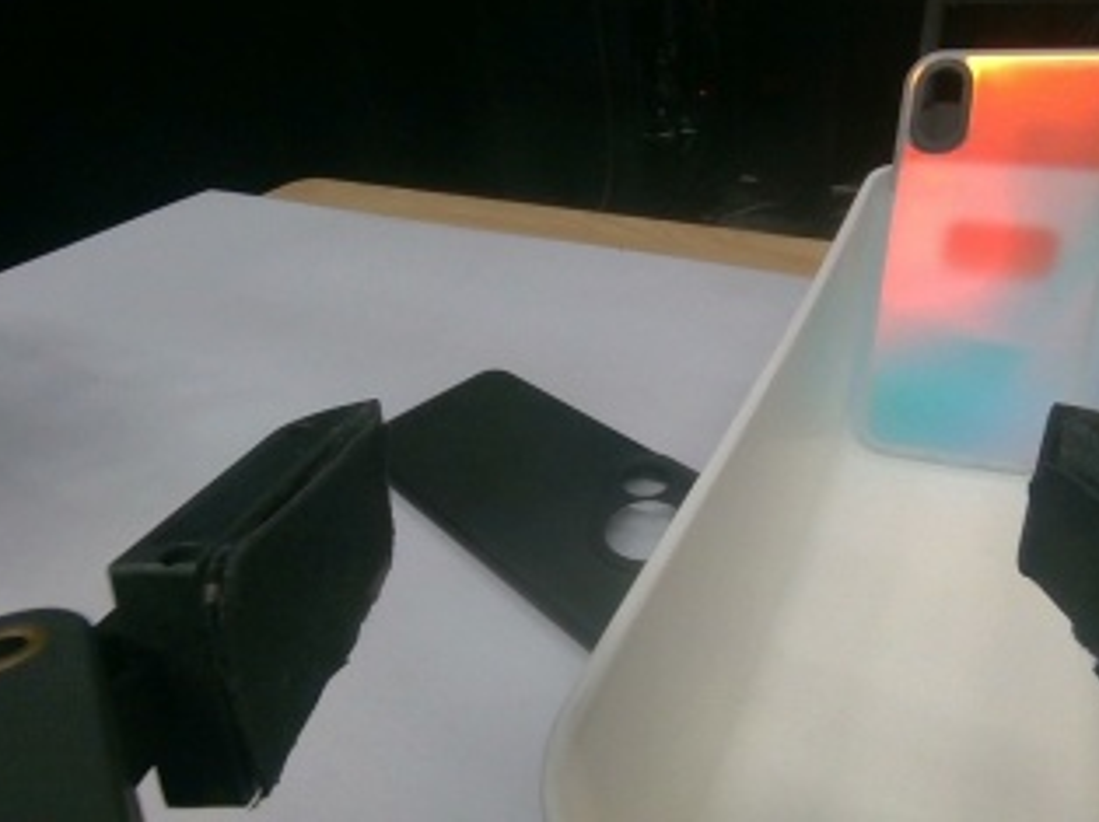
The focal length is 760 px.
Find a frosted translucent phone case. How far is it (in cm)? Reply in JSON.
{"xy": [1002, 197], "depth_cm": 26.9}
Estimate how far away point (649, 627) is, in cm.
12.9
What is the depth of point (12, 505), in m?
0.31
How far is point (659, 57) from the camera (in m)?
1.90
